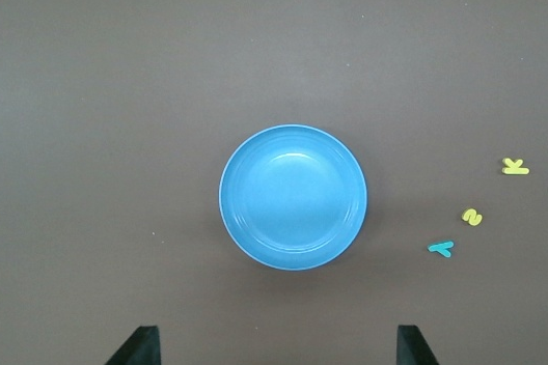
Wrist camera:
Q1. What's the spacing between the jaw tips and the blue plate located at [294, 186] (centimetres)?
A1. 39.4 centimetres

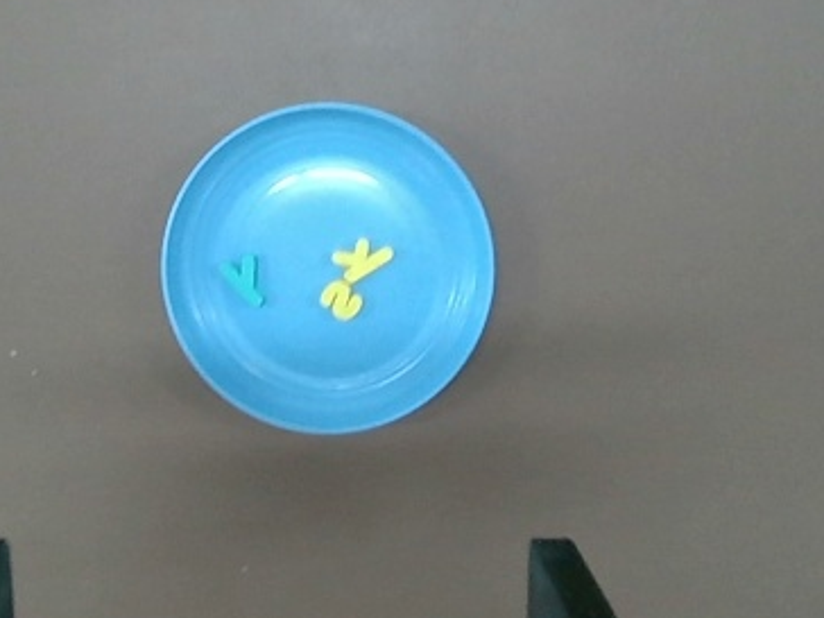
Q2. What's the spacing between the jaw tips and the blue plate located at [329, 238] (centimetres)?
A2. 37.9 centimetres

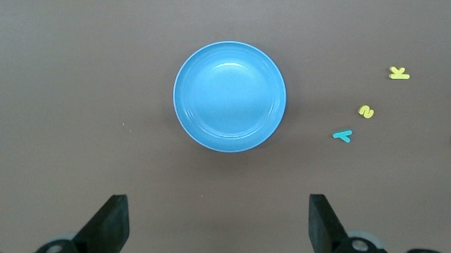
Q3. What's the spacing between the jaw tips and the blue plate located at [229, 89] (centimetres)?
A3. 39.4 centimetres

